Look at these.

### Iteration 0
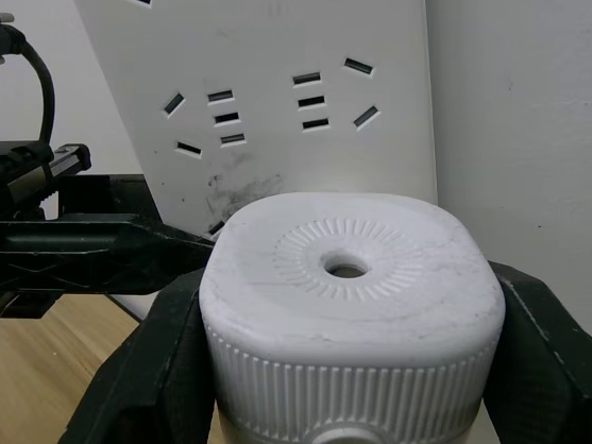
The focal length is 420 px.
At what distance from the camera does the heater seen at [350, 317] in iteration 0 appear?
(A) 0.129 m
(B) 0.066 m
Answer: B
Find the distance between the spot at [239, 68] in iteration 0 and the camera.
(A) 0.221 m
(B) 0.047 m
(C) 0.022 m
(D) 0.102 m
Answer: D

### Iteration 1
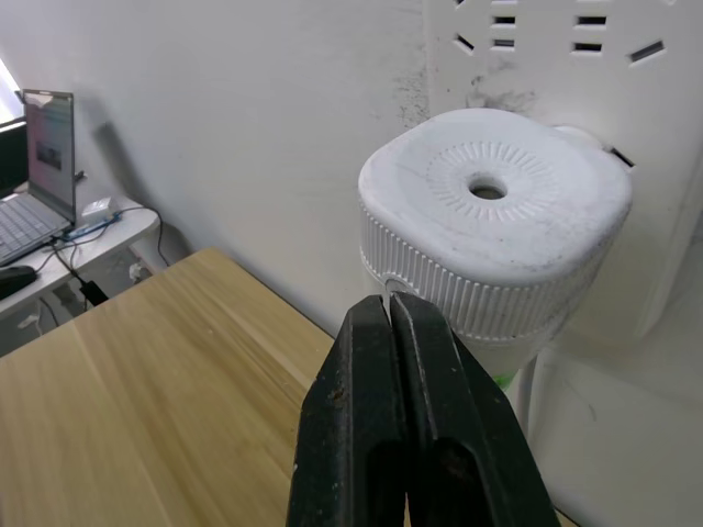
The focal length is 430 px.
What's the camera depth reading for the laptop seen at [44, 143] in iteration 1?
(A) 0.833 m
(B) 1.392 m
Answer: A
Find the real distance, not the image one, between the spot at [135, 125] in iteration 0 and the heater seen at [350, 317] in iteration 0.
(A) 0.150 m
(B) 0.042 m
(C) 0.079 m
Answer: C
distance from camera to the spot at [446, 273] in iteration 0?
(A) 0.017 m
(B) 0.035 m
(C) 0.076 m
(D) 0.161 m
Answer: C
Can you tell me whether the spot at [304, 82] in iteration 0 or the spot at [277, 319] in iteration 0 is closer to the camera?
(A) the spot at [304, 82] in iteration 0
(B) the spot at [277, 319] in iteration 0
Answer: B
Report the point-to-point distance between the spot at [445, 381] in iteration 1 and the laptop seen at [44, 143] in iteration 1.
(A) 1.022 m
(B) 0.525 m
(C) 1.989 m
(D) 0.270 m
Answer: A
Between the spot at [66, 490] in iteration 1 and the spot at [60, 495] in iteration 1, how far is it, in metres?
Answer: 0.005 m
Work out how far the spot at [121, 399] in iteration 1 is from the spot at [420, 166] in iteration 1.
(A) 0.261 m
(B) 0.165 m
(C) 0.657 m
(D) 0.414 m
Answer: D
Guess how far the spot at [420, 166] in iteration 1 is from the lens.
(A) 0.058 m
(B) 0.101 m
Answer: B
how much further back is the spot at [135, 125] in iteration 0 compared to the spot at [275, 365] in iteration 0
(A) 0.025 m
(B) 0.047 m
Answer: B
